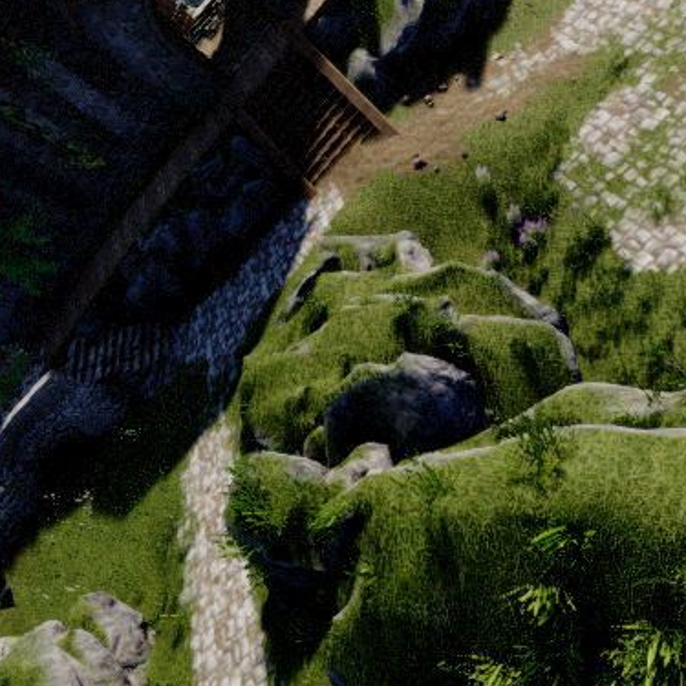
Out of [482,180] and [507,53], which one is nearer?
[482,180]

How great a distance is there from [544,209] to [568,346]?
4.86 m

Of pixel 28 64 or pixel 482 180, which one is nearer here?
pixel 482 180

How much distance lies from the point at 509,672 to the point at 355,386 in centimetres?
573

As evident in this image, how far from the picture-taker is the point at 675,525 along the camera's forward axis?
602 cm

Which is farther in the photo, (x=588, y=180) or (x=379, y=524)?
(x=588, y=180)

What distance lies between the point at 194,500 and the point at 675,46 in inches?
648

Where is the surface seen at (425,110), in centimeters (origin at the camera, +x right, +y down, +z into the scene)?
(260, -690, 1791)

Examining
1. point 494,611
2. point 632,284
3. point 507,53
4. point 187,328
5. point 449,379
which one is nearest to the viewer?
point 494,611

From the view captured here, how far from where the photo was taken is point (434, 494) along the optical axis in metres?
7.80

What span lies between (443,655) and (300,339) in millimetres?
9234

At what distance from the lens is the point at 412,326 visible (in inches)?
486

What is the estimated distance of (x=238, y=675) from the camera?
11130 millimetres

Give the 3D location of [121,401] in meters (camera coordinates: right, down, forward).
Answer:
(-7.52, 2.14, 21.55)

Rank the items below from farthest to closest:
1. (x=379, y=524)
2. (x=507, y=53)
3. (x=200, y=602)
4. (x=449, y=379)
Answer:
(x=507, y=53) → (x=200, y=602) → (x=449, y=379) → (x=379, y=524)

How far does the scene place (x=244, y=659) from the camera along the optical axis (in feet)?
36.9

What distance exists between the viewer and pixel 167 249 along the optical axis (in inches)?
840

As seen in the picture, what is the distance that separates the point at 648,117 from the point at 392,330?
311 inches

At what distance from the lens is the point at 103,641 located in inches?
542

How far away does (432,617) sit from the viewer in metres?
7.54

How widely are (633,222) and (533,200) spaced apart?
307cm

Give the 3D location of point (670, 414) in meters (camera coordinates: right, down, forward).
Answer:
(5.40, 1.18, 8.92)

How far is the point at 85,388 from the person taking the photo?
69.1 ft
